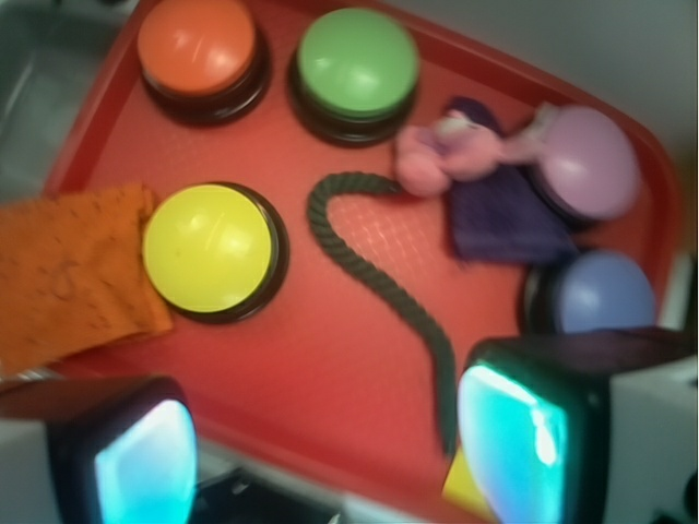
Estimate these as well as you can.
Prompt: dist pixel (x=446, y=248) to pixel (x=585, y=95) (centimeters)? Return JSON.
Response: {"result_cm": 15.9}

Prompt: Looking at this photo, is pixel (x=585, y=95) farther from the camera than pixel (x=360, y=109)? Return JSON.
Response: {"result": true}

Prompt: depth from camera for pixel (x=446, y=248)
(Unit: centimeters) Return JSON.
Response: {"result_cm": 23.8}

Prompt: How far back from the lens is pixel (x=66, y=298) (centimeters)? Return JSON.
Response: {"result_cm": 19.0}

